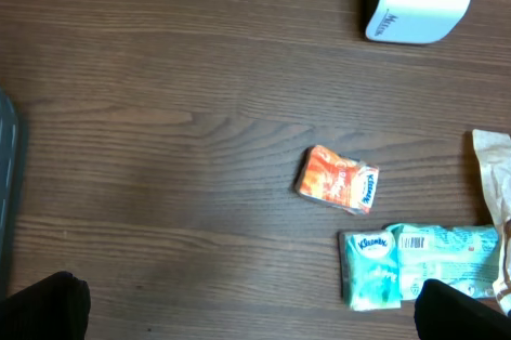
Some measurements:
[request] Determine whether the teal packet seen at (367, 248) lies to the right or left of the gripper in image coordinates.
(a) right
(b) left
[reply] (a)
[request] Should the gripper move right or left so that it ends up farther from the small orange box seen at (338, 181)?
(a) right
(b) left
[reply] (b)
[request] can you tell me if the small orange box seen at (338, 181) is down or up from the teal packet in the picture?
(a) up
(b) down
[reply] (a)
